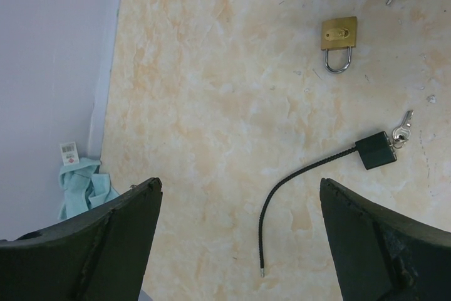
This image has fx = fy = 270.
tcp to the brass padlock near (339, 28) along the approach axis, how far 211 mm from the fingertips.
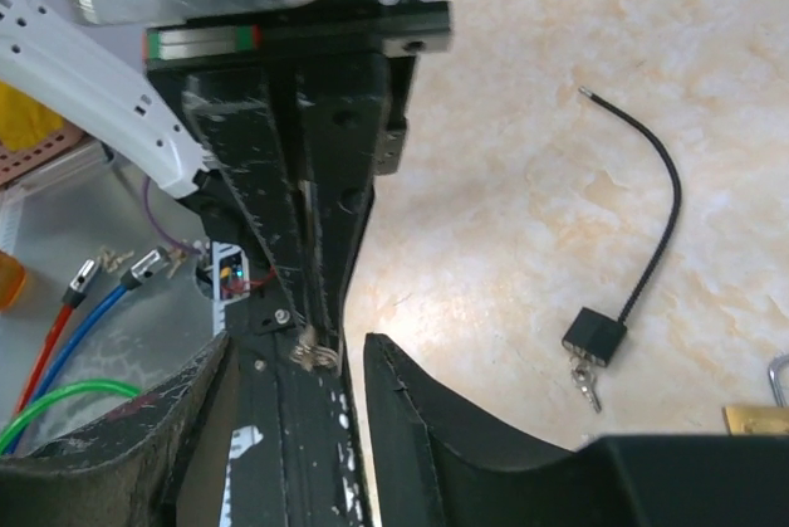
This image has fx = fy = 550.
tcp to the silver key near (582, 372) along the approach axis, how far 114 mm from the fingertips.
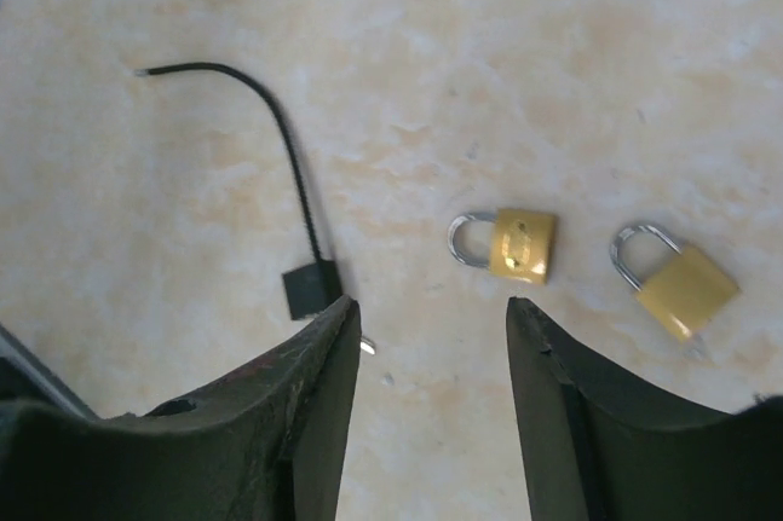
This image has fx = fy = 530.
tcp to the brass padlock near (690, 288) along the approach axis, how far 57 mm from the fingertips.
